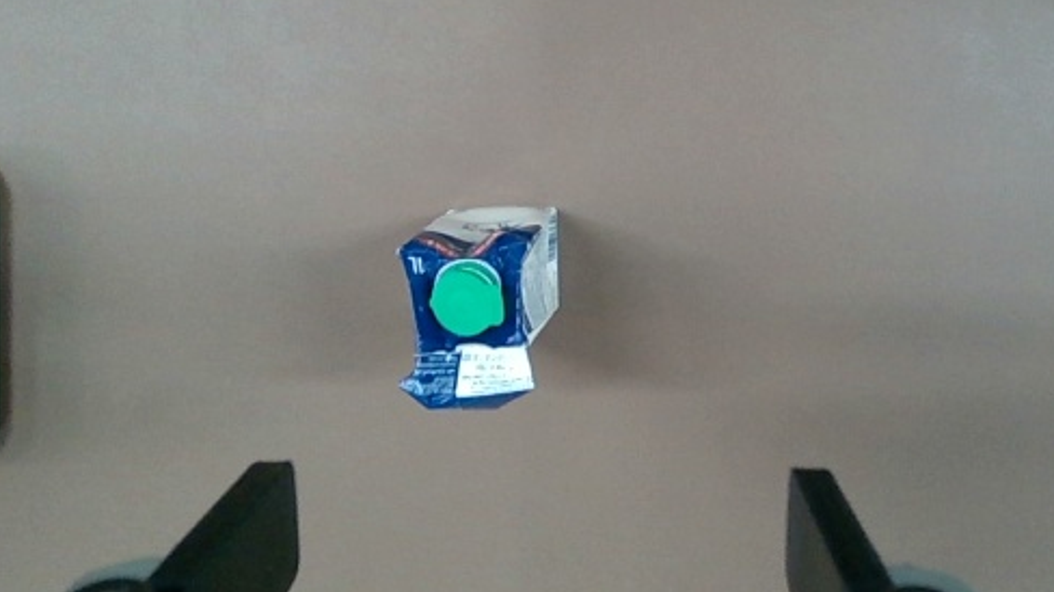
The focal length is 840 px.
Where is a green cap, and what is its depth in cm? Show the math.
Location: (467, 294)
Opposite edges: (467, 260), (467, 335)
Span in pixels = 335 − 260 = 75 px
Real span ≈ 3.4 cm
Depth = focal length × real span / span in pixels = 840 × 3.4 / 75 = 38.1 cm
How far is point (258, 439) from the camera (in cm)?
57.6
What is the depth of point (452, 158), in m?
0.564
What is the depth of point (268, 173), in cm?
56.5
